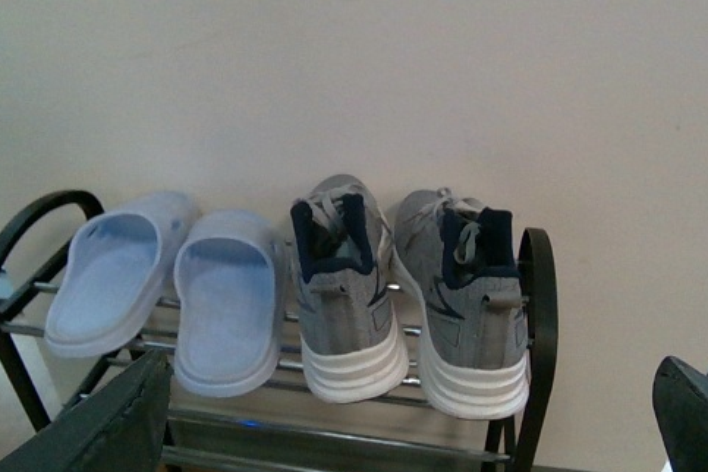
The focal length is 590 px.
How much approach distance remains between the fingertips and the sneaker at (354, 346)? About 24.6 cm along the axis.
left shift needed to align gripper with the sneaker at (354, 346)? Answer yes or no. Yes
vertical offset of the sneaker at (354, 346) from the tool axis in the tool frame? Move the gripper 20.4 cm down.
